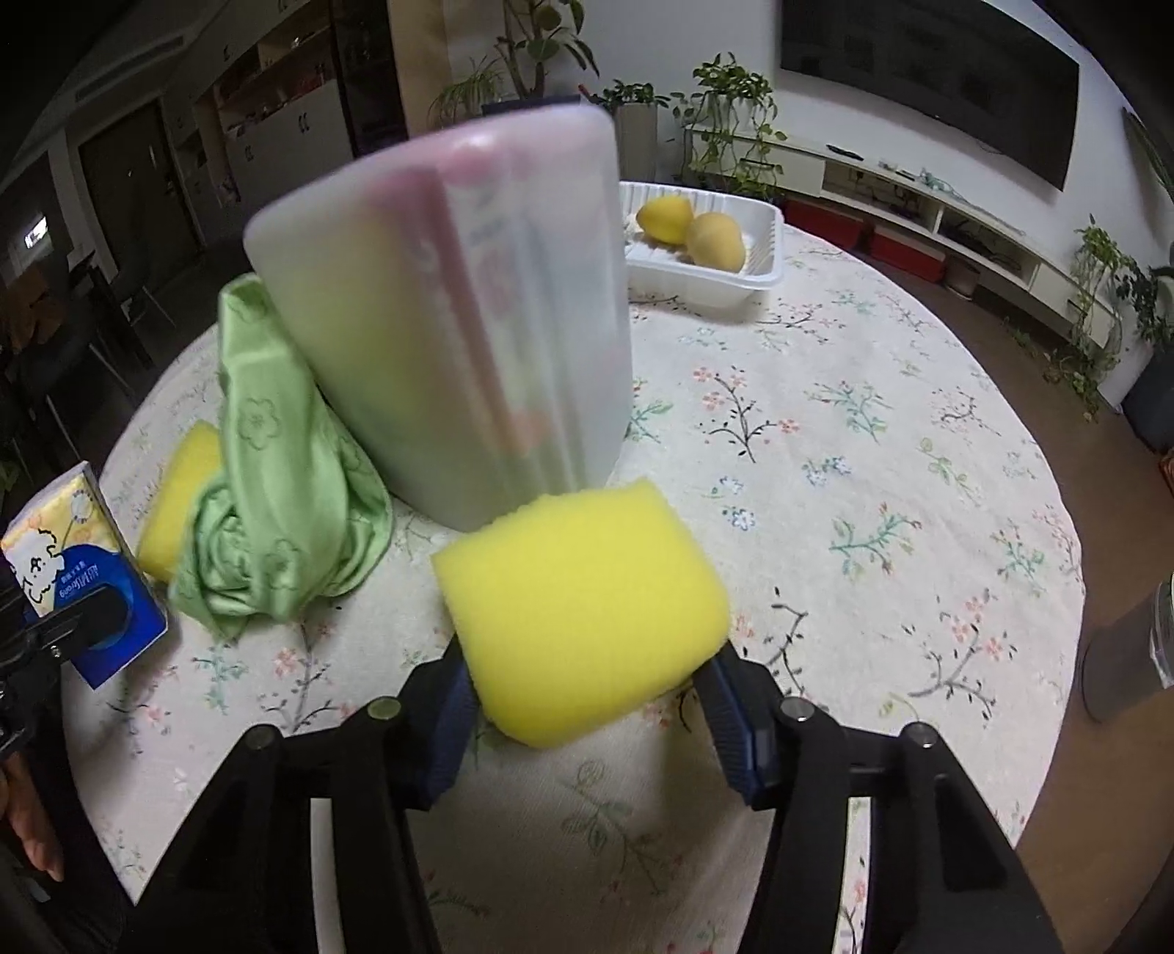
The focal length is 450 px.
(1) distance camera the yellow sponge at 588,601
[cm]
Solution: 10.2 centimetres
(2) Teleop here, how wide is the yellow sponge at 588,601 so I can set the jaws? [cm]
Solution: 6.3 centimetres
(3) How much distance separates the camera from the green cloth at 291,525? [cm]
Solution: 10.3 centimetres
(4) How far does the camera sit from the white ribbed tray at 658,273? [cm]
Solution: 22.4 centimetres
